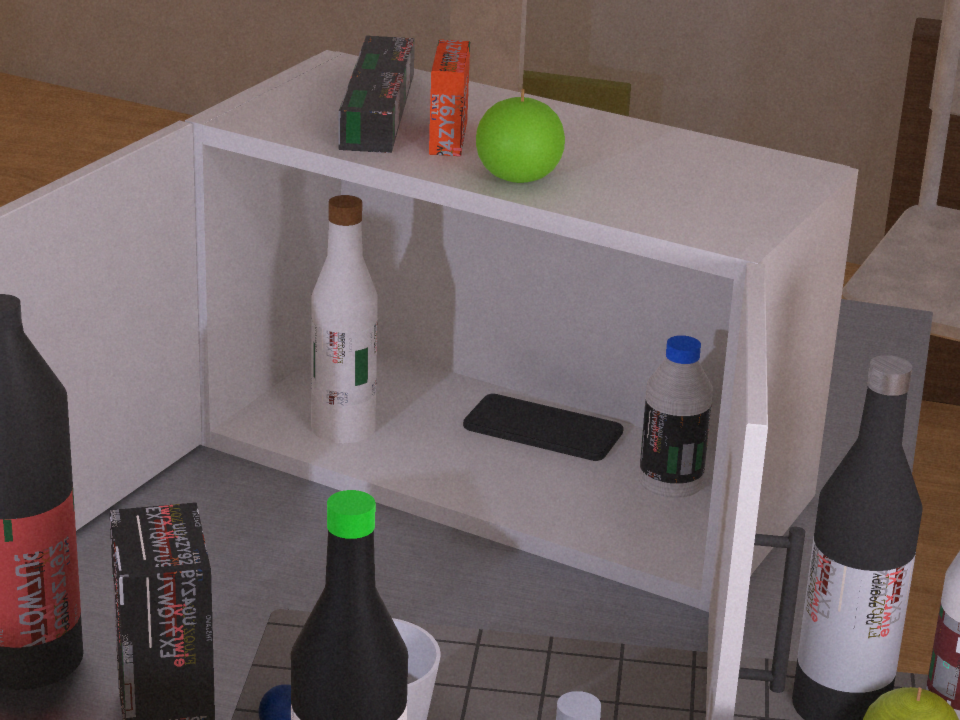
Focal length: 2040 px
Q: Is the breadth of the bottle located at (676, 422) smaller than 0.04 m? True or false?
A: False.
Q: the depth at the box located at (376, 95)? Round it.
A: 1.7 m.
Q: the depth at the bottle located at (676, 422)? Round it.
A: 1.8 m.
